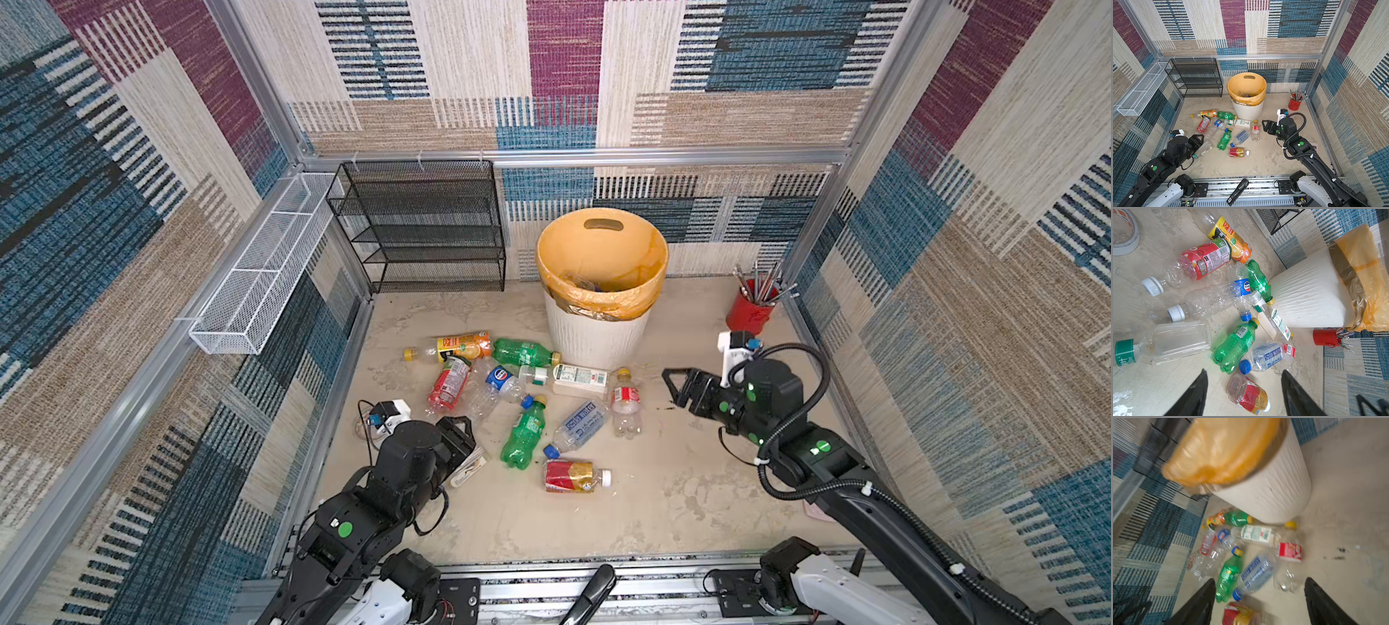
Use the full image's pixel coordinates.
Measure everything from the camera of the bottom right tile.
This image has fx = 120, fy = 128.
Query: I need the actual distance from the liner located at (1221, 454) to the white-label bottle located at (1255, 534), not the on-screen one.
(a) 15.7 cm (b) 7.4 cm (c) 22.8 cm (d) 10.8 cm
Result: c
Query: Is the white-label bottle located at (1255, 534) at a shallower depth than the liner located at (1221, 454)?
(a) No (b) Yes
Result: a
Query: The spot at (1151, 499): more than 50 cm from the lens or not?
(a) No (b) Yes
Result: b
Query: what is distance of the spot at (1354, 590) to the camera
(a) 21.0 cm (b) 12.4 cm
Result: a
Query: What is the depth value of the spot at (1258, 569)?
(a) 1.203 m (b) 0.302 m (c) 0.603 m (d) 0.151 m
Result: b
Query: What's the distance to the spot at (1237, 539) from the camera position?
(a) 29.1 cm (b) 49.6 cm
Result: b
